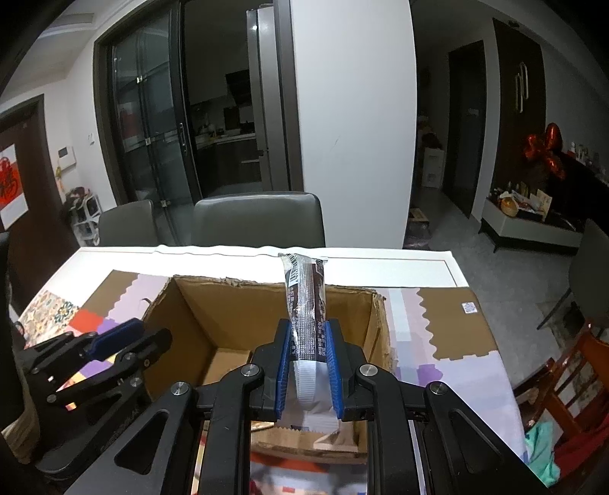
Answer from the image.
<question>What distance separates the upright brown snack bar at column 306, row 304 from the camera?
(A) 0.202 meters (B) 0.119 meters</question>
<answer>B</answer>
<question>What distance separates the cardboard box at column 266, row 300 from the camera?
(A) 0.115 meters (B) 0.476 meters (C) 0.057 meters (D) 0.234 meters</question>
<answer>D</answer>
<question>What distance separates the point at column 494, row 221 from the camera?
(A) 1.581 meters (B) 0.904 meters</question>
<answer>A</answer>
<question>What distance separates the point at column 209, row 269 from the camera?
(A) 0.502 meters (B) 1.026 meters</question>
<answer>A</answer>
